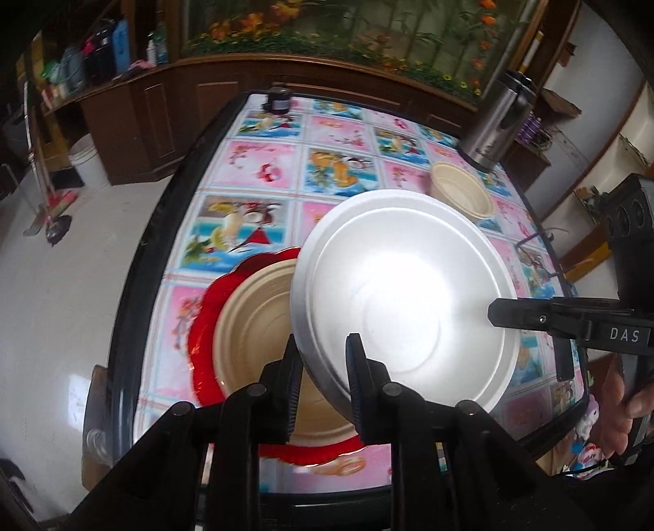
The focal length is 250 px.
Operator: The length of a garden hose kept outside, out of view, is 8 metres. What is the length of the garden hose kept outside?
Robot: 8 metres
Operator: how far away is the spot at (408,294) from the camera in this shot
Robot: about 175mm
Operator: How far back from the lens is the red scalloped plate at (204,326)?
Robot: about 206mm
Operator: Depth to the steel kettle at (498,122), please.
Robot: about 425mm
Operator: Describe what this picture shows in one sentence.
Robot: A gripper is over a table with a colourful patterned cloth, where a shiny round metal dish is held in front of beige bowls and a red plate, with a metal jug at the back.
Operator: Please report the distance between the lens and the small dark jar at (280,97).
Robot: about 444mm
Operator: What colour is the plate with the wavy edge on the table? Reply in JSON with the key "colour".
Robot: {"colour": "red"}
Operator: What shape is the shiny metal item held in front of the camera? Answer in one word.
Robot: Round
